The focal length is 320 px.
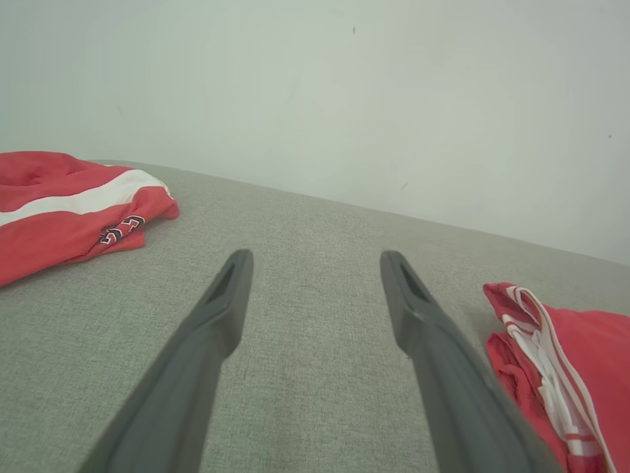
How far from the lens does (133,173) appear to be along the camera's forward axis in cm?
34.0

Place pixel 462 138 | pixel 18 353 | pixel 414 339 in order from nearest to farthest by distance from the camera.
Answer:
pixel 414 339
pixel 18 353
pixel 462 138

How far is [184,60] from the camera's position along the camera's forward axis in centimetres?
58.3

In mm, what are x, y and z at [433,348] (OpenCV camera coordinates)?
(27, 25, 72)

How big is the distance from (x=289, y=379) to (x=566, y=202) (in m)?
0.803

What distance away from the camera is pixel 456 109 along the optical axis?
0.634m

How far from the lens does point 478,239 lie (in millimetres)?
482

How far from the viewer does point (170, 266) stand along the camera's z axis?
0.277 m

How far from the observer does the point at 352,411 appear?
0.669 ft

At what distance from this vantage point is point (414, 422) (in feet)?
0.676

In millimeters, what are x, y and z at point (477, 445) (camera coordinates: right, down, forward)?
(29, 37, 54)

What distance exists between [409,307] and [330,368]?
16.5 cm

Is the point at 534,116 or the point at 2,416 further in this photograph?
the point at 534,116

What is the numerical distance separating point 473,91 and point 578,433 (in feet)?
1.961

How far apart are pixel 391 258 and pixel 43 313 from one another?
24.7cm

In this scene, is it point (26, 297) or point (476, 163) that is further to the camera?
point (476, 163)

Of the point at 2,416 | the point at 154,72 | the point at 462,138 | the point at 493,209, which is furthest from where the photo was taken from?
the point at 493,209

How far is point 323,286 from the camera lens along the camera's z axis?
29.3 centimetres

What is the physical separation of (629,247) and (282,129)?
0.895 metres

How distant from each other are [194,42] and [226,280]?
2.066 ft

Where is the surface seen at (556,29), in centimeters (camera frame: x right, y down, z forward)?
(43.3, -37.2, 57.4)

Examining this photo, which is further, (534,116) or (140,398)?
(534,116)

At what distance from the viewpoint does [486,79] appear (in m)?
0.609
